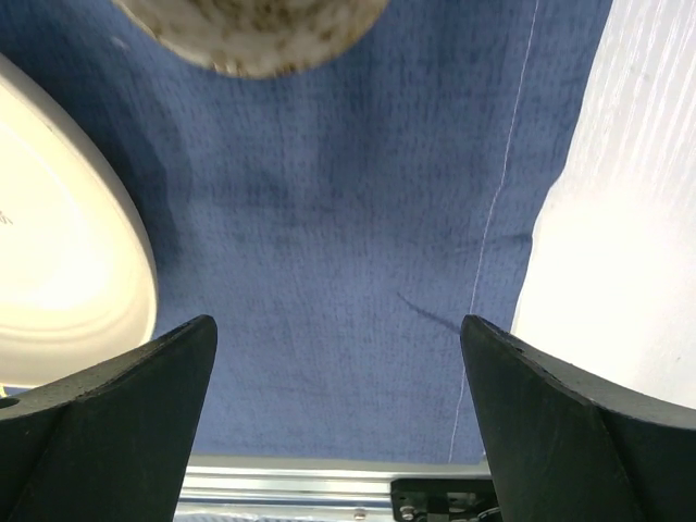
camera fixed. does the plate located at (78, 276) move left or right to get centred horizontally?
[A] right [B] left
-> [A] right
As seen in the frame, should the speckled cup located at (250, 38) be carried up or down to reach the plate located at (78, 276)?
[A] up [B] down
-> [B] down
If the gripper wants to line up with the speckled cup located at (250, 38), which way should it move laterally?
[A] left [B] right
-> [A] left
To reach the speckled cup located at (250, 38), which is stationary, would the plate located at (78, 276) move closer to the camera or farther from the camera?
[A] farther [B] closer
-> [B] closer
